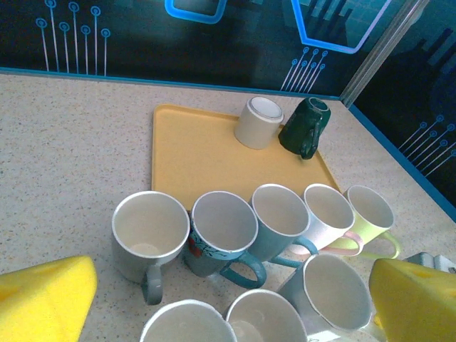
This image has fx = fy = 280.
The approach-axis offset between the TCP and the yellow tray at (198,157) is 0.41 meters.
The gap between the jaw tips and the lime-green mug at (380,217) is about 0.43 meters.
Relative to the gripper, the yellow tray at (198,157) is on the left.
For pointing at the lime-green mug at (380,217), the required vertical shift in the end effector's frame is down.
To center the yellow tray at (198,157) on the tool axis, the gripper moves 0.06 meters left and 0.14 meters down.
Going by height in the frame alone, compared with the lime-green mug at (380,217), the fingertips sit lower.
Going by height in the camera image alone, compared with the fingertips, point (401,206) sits higher.
